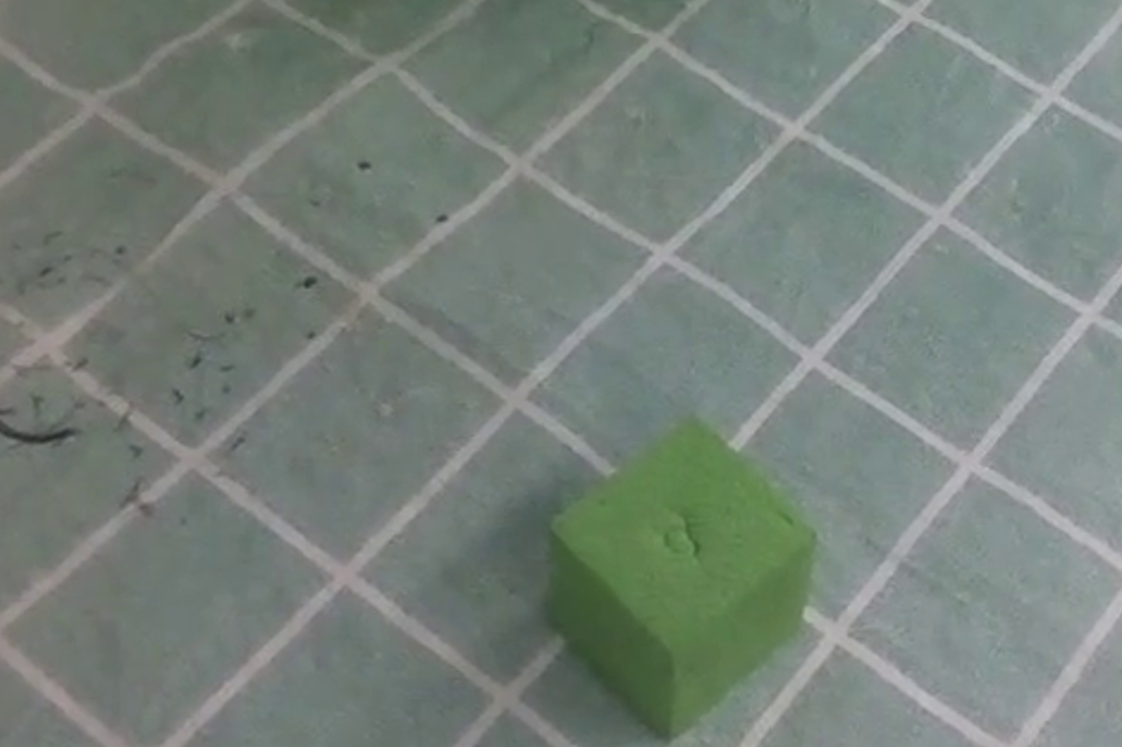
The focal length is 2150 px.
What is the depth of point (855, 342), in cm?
46.5
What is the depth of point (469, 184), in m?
0.482
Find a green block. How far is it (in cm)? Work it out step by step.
Pixel: (679, 573)
Edge pixels: (579, 660), (772, 485)
Span in the image = √((772 − 579)² + (660 − 485)²) = 261 px
Actual span ≈ 4.9 cm
Distance = focal length × actual span ÷ span in the image = 2150 × 4.9 ÷ 261 = 40.4 cm
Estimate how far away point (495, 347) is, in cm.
45.2
